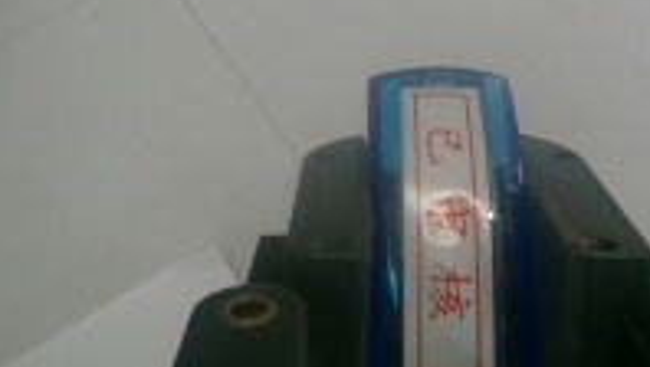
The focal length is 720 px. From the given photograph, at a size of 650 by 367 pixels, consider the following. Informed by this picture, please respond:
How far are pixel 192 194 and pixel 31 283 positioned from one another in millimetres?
45

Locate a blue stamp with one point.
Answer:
(441, 257)

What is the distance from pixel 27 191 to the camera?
0.20m

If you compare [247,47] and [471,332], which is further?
[247,47]

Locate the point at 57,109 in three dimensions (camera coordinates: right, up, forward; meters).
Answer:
(-0.076, 0.021, 0.210)

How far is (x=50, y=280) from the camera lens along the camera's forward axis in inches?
7.33

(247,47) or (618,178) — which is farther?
(247,47)

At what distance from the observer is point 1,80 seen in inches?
8.52

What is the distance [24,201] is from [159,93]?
4.7cm

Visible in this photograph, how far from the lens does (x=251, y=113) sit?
20.3 centimetres

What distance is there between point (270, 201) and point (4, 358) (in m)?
0.07

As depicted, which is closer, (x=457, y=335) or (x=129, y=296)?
(x=457, y=335)

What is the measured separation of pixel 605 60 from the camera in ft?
0.66

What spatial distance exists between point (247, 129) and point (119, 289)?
54 mm

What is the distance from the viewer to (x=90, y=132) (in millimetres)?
205

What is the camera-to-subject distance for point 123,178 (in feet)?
0.65

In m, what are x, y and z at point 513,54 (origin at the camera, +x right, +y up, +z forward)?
(0.055, 0.038, 0.204)

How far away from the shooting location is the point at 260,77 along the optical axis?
0.21 metres
